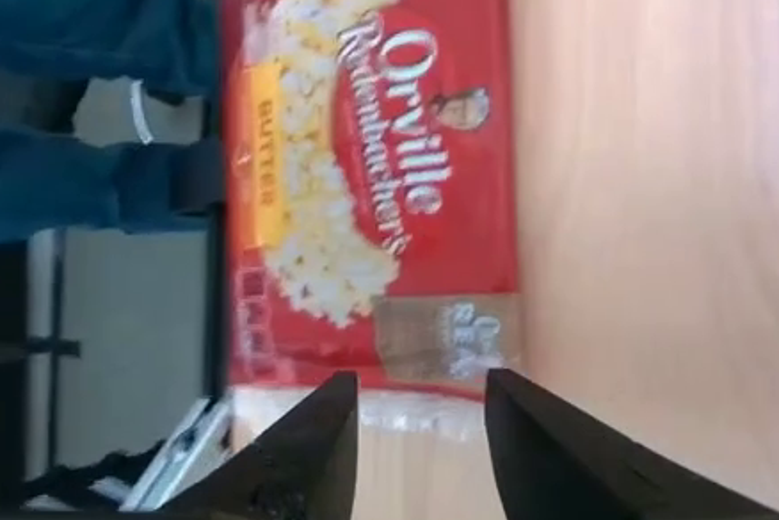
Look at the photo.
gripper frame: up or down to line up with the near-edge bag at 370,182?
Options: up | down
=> up
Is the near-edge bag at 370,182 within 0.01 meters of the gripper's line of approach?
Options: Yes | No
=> No
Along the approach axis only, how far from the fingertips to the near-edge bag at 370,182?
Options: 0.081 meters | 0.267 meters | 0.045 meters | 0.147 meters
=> 0.081 meters
